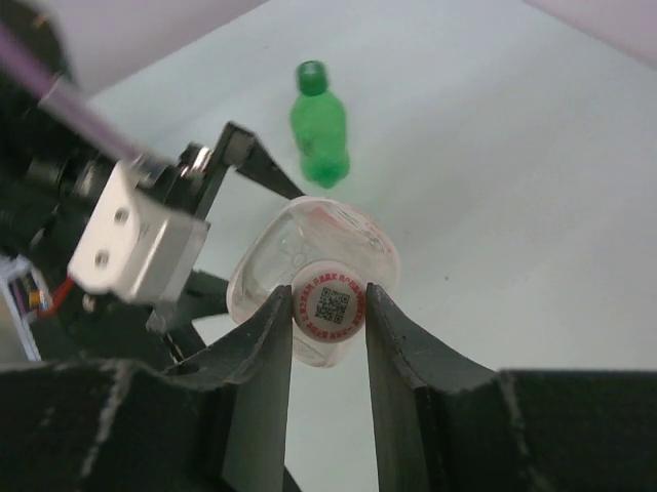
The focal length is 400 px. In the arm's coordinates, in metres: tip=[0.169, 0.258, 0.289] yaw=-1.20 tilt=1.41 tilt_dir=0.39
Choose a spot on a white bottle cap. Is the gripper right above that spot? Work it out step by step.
White bottle cap: at (326, 289)
Where the gripper would land: (329, 293)
Gap right in the image: about 0.000 m
Gap up in the image: about 0.000 m
Image right, in the arm's axes = (cos(yaw), sin(yaw)) = (cos(-1.20), sin(-1.20)) = (0.362, -0.932)
Image up, in the arm's axes = (-sin(yaw), cos(yaw)) = (0.932, 0.362)
Move = gap right * image right + gap up * image up = 0.000 * (0.362, -0.932) + 0.000 * (0.932, 0.362) = (0.000, 0.000) m
Target = tip + move = (0.169, 0.258) + (0.000, 0.000) = (0.169, 0.258) m
Distance to move = sqrt(0.000^2 + 0.000^2) = 0.000 m
Lined up (within 0.02 m)? 0.000 < 0.02, so yes
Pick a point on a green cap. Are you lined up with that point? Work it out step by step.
Green cap: at (311, 72)
Where the gripper would land: (329, 293)
Gap right in the image: about -0.030 m
Gap up in the image: about 0.270 m
Image right, in the arm's axes = (cos(yaw), sin(yaw)) = (cos(-1.20), sin(-1.20)) = (0.362, -0.932)
Image up, in the arm's axes = (-sin(yaw), cos(yaw)) = (0.932, 0.362)
Move = gap right * image right + gap up * image up = -0.030 * (0.362, -0.932) + 0.270 * (0.932, 0.362) = (0.241, 0.126) m
Target = tip + move = (0.169, 0.258) + (0.241, 0.126) = (0.410, 0.384) m
Distance to move = sqrt(0.241^2 + 0.126^2) = 0.272 m
Lined up (within 0.02 m)? 0.272 >= 0.02, so no
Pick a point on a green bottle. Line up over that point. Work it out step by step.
Green bottle: at (318, 117)
Where the gripper would land: (329, 293)
Gap right in the image: about -0.029 m
Gap up in the image: about 0.258 m
Image right, in the arm's axes = (cos(yaw), sin(yaw)) = (cos(-1.20), sin(-1.20)) = (0.362, -0.932)
Image up, in the arm's axes = (-sin(yaw), cos(yaw)) = (0.932, 0.362)
Move = gap right * image right + gap up * image up = -0.029 * (0.362, -0.932) + 0.258 * (0.932, 0.362) = (0.230, 0.120) m
Target = tip + move = (0.169, 0.258) + (0.230, 0.120) = (0.399, 0.378) m
Distance to move = sqrt(0.230^2 + 0.120^2) = 0.259 m
Lined up already (within 0.02 m)? 0.259 >= 0.02, so no
